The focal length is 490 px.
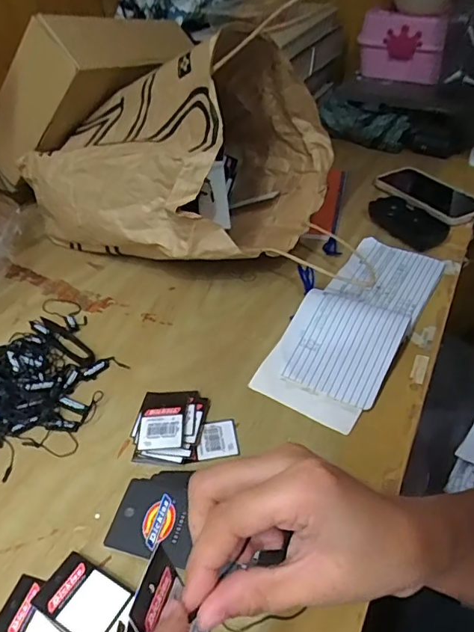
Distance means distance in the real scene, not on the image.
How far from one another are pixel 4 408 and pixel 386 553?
0.343m

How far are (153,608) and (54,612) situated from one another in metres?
0.150

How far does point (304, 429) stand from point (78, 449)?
0.188 m

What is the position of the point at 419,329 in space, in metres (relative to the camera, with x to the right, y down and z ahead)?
(0.189, 0.014, 0.501)

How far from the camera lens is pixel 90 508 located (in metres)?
0.361

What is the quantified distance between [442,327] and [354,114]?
50.9 centimetres

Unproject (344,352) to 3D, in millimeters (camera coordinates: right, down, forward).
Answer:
(100, 34, 452)

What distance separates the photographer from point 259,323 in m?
0.523

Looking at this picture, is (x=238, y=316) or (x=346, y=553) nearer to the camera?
(x=346, y=553)

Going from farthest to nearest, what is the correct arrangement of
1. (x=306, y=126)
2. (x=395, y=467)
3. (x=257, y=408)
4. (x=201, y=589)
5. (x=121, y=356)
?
(x=306, y=126) → (x=121, y=356) → (x=257, y=408) → (x=395, y=467) → (x=201, y=589)

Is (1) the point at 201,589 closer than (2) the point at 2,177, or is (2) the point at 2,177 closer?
(1) the point at 201,589

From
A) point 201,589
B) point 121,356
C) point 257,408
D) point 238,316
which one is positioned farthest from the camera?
point 238,316

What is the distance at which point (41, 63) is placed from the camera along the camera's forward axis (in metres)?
0.546

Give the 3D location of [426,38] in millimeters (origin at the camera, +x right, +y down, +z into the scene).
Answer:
(334, -489, 864)

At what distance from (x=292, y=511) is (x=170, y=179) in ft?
1.193

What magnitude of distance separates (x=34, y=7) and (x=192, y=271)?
1.413 feet

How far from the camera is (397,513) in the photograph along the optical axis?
0.713ft

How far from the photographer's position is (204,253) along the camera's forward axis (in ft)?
1.607

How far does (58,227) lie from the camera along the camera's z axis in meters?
0.595

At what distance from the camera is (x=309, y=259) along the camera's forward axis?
0.614 meters

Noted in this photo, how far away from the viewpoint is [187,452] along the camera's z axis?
1.271 feet

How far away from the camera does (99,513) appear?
35.9cm

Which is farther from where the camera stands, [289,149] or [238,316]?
[289,149]
